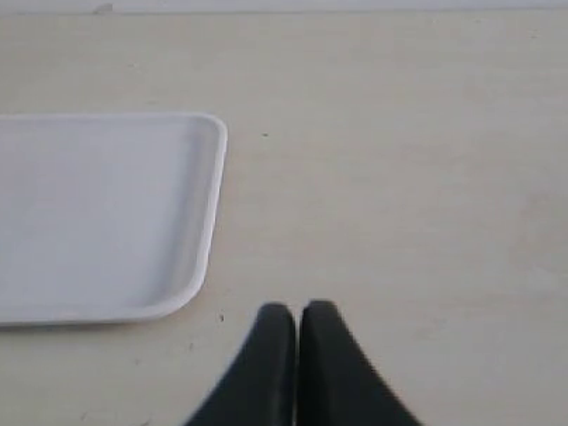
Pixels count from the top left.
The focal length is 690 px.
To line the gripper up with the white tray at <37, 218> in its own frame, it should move 156 mm left and 104 mm down.
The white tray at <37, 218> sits 341 mm from the gripper's fingertips.
